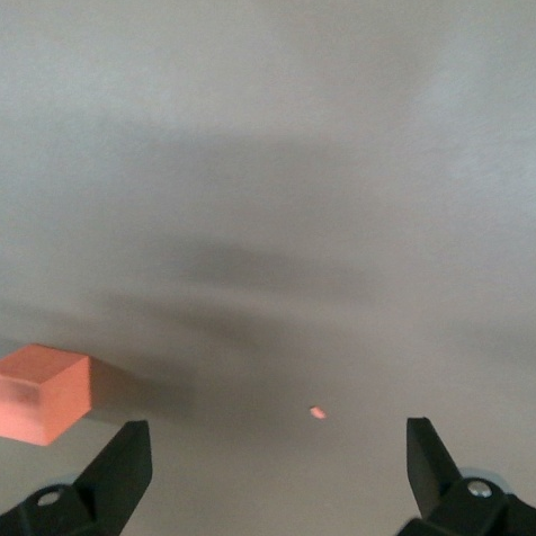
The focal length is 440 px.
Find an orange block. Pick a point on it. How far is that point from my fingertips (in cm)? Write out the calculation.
Where the fingertips would meet: at (279, 426), depth ≈ 16.4 cm
Orange block: at (35, 392), depth ≈ 35.1 cm
Forward = object depth - fingertip depth = 35.1 - 16.4 = 18.7 cm
Right of the fingertips ≈ -21.1 cm
Down from the fingertips ≈ 4.2 cm
Straight-line distance = √(forward² + right² + down²) = √(18.7² + (-21.1)² + 4.2²) = 28.5 cm
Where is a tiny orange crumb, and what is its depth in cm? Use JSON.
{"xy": [319, 413], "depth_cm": 38.9}
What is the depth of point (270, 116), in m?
0.33
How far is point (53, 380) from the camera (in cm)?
36.6
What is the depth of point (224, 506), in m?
0.43
